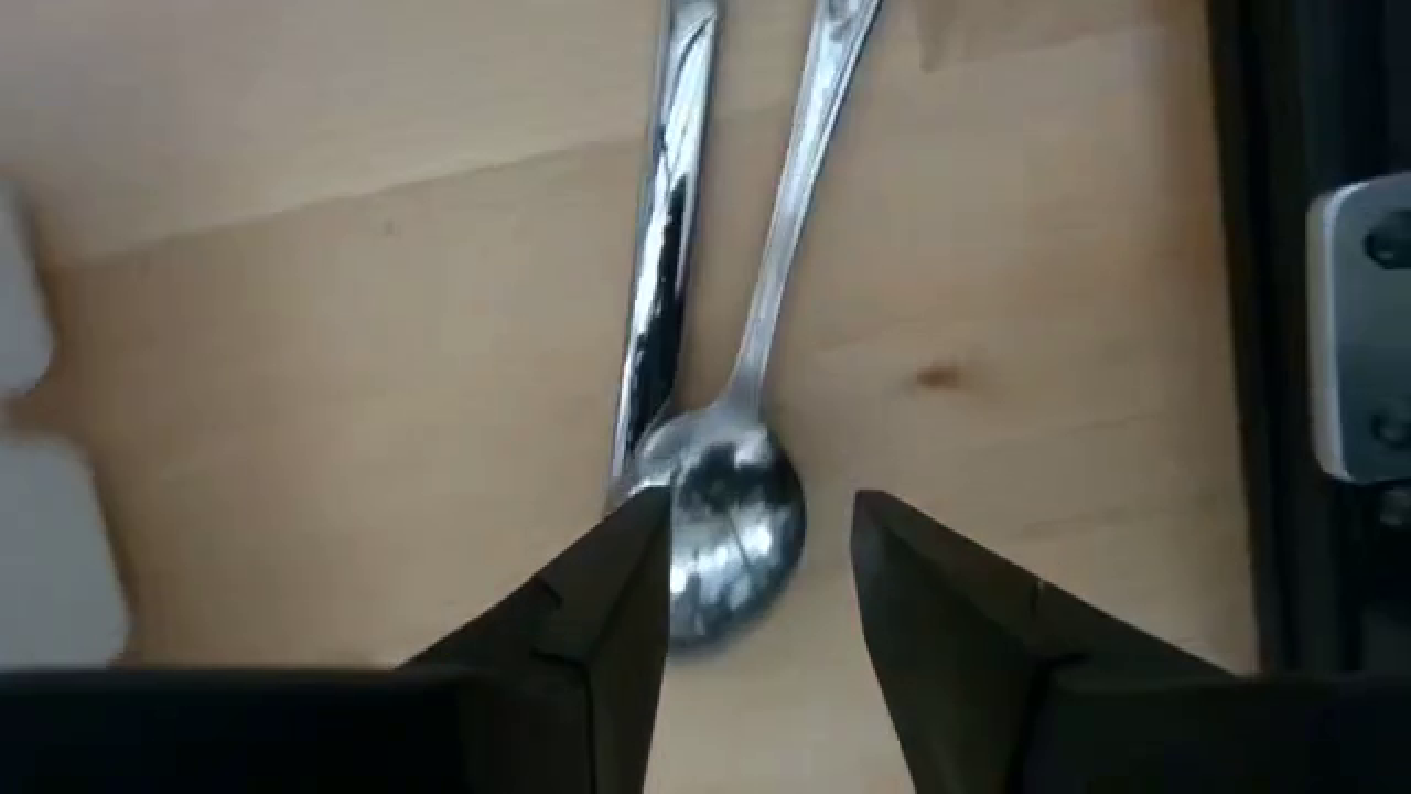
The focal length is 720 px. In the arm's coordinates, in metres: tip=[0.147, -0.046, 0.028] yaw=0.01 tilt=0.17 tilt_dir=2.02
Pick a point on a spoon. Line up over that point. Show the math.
Spoon: at (728, 519)
Where the gripper would land: (769, 454)
Error right in the picture ≈ -0.008 m
Error up in the picture ≈ -0.014 m
Picture right, in the arm's axes = (cos(yaw), sin(yaw)) = (cos(0.01), sin(0.01)) = (1.000, 0.010)
Picture up, in the arm's axes = (-sin(yaw), cos(yaw)) = (-0.010, 1.000)
Move = error right * picture right + error up * picture up = -0.008 * (1.000, 0.010) + (-0.014) * (-0.010, 1.000) = (-0.008, -0.014) m
Goal = tip + move = (0.147, -0.046) + (-0.008, -0.014) = (0.139, -0.060) m
Distance to move = sqrt((-0.008)^2 + (-0.014)^2) = 0.016 m
Lined up before the move (within 0.02 m)? 0.016 < 0.02, so yes
